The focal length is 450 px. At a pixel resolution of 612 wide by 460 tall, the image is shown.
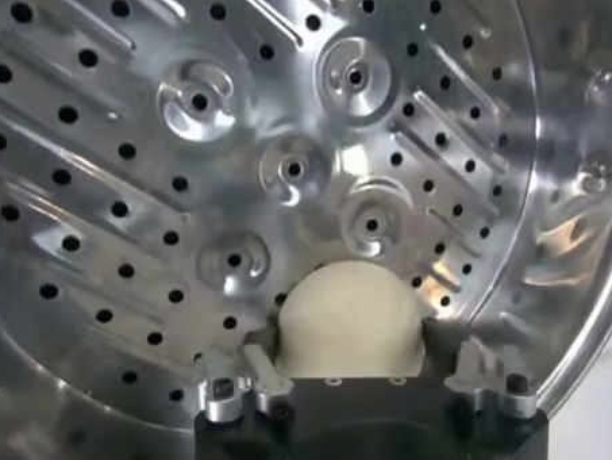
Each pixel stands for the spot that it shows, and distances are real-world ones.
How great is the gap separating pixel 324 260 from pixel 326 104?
77 millimetres

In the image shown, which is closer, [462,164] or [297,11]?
[297,11]

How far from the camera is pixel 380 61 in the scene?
21.1 centimetres

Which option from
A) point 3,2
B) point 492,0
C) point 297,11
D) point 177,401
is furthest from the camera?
point 177,401

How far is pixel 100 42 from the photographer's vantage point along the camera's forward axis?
0.176 metres

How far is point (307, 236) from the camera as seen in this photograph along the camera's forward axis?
0.732 ft

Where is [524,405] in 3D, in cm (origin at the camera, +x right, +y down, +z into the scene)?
(7.3, 5.8, 14.2)

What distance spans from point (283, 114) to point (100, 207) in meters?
0.088

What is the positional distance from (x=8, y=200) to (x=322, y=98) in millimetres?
137

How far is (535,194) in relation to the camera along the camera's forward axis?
0.249 meters

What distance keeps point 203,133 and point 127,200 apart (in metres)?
0.043

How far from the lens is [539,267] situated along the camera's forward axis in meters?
0.235

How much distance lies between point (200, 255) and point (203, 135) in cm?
5.5

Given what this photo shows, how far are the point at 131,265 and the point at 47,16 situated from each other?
0.336ft

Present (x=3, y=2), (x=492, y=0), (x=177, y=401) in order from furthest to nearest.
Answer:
(x=177, y=401) → (x=492, y=0) → (x=3, y=2)

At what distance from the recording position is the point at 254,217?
214mm

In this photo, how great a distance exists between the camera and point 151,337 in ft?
0.721

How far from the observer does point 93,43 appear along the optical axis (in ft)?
0.577

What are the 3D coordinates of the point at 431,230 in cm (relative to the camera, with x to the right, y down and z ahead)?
(6.9, 0.0, 24.1)

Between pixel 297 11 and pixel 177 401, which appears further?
pixel 177 401

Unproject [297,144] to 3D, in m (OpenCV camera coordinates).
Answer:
(-0.003, -0.040, 0.210)

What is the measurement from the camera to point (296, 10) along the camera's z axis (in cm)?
19.5
